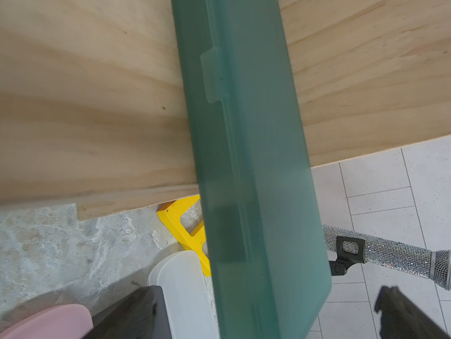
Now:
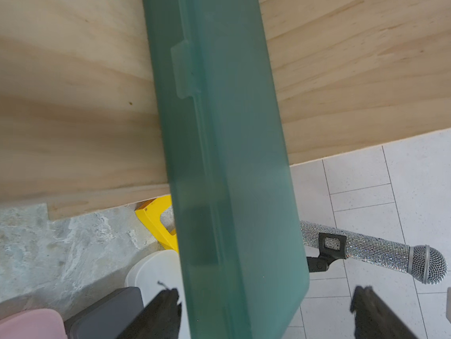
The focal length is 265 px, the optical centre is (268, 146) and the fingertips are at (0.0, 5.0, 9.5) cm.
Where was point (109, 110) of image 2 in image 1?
[144, 114]
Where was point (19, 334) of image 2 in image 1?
[52, 327]
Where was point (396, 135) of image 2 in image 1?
[419, 136]
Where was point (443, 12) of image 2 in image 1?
out of view
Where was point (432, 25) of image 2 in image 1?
out of view
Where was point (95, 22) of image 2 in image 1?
[132, 32]
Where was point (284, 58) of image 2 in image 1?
[305, 62]
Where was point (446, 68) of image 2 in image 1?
out of view
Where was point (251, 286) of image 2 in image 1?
[277, 284]
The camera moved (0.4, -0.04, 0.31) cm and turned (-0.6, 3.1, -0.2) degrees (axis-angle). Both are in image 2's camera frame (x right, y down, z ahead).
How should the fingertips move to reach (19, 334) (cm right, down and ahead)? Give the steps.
Match in image 1: (52, 327)
Lens distortion: small
Corrected for the turn = (52, 327) rotated by (0.6, -3.1, 0.2) degrees = (28, 331)
Shift in x = 28 - 19 = 9 px, too small to triangulate
Depth by eye ≈ 19.8 cm
Right of the camera ≈ -18.6 cm
Down from the camera ≈ 13.1 cm
Offset = (right, down, depth) - fingertips = (-18.6, 13.1, 19.8) - (0.0, 5.0, 9.5) = (-18.6, 8.1, 10.3) cm
Between the fingers? no
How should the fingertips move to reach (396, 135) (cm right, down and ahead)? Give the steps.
Match in image 1: (419, 136)
Lens distortion: small
Corrected for the turn = (419, 136) rotated by (0.6, -3.1, 0.2) degrees = (401, 134)
Shift in x = 401 - 396 = 5 px, too small to triangulate
Depth by eye ≈ 12.5 cm
Right of the camera = (x - centre x) * depth / focal length = (396 - 268) * 12.5 / 265 = 6.0 cm
Down from the camera = (y - centre y) * depth / focal length = (135 - 146) * 12.5 / 265 = -0.5 cm
Offset = (right, down, depth) - fingertips = (6.0, -0.5, 12.5) - (0.0, 5.0, 9.5) = (6.0, -5.5, 3.0) cm
Between the fingers? no
